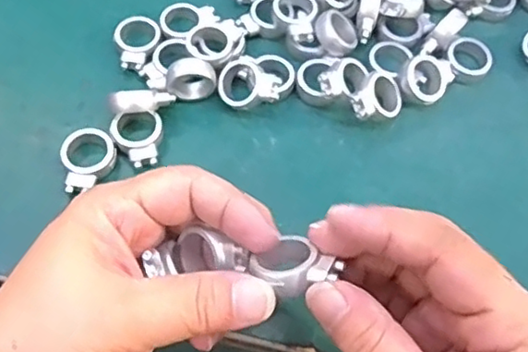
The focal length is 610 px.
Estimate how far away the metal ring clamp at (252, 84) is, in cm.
32.2
